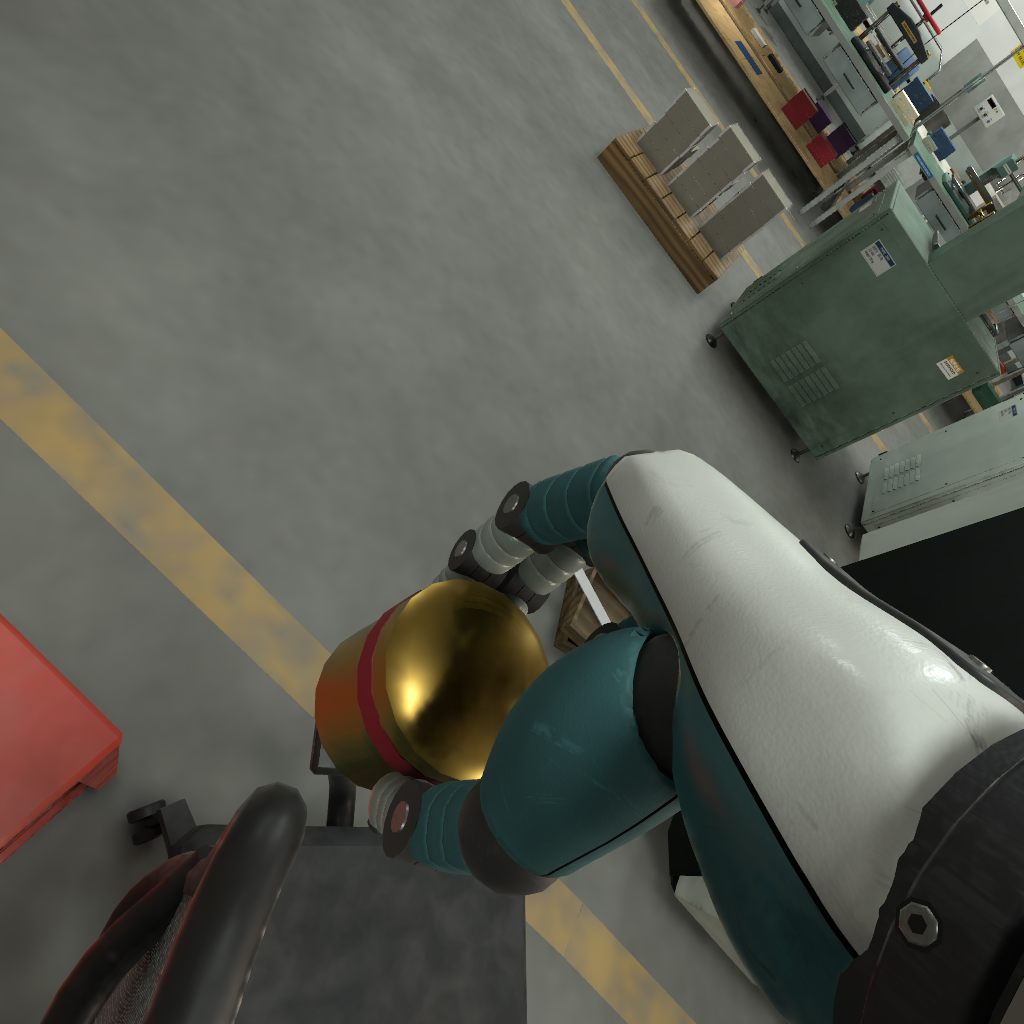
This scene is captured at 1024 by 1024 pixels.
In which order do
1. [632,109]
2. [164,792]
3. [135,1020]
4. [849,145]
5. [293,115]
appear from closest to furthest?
[135,1020], [164,792], [293,115], [632,109], [849,145]

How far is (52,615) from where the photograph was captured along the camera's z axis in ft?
3.416

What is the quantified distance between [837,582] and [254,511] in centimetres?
135.3

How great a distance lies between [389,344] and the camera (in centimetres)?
173.8

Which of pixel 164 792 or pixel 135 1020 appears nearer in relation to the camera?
pixel 135 1020

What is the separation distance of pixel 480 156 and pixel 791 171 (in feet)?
13.558

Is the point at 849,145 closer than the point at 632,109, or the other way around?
the point at 632,109

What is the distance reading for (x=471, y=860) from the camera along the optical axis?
0.116m

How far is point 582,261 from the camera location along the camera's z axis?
101.32 inches

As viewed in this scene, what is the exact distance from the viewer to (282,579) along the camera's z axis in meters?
1.303

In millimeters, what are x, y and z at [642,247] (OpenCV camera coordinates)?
(602, -1220, 2976)

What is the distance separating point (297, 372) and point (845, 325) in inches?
89.57

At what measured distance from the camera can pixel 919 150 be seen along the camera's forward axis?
4526 millimetres

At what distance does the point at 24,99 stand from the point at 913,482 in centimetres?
347.3

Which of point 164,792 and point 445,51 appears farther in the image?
point 445,51

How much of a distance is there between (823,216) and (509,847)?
585.8 cm

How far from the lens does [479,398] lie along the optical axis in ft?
6.169

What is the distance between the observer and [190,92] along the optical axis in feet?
5.387

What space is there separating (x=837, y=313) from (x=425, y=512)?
2.078m

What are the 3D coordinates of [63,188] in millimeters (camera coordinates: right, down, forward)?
(-925, -667, 1331)

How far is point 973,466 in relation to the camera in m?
2.844

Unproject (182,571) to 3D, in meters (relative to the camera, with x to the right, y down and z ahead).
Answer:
(-0.607, 0.110, 1.189)

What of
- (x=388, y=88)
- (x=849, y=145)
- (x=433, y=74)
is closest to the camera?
(x=388, y=88)
